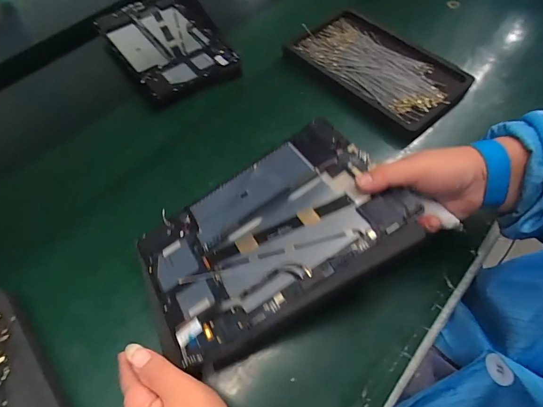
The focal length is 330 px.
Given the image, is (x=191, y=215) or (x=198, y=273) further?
(x=191, y=215)

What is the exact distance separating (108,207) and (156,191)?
0.225ft

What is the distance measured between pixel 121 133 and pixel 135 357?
0.316m

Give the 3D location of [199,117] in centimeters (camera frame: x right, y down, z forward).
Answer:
(-10.3, -12.2, 46.2)

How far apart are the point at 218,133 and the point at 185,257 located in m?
0.205

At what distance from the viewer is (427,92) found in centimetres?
47.7

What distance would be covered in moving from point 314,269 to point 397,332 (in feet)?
0.413

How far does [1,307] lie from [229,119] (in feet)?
1.136

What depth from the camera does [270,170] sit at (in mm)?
350

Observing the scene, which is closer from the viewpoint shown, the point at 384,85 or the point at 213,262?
the point at 213,262

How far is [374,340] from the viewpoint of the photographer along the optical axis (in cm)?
33.7

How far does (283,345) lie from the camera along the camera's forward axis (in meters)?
0.324

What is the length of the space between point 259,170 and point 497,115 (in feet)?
1.213

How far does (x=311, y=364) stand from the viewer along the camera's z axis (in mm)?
322

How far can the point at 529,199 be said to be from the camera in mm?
296

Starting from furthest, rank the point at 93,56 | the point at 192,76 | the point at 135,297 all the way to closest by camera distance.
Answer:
the point at 93,56 → the point at 192,76 → the point at 135,297

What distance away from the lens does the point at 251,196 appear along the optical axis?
340 millimetres

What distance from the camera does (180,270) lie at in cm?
31.6

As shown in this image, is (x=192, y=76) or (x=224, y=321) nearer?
(x=224, y=321)

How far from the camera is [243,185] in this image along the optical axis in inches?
13.87

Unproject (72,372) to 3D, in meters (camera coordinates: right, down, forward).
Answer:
(-0.189, 0.160, 0.300)

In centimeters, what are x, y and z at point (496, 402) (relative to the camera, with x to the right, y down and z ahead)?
(14.4, 12.9, 23.0)

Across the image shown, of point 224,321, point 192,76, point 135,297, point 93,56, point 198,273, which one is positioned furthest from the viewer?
point 93,56
